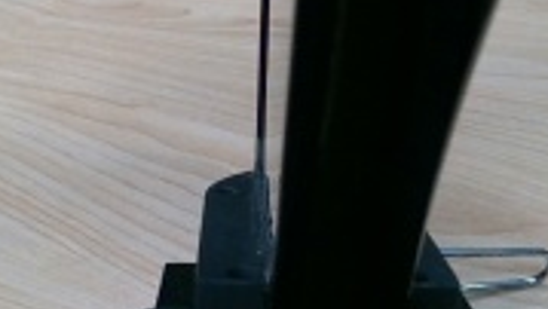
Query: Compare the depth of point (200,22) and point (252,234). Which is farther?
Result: point (200,22)
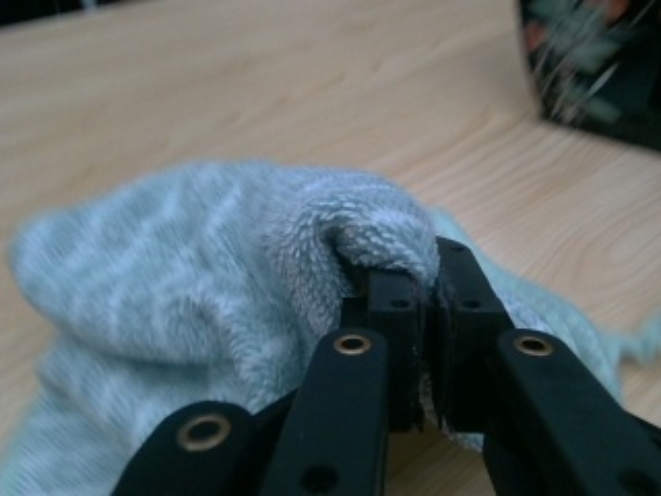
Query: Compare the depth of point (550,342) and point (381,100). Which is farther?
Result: point (381,100)
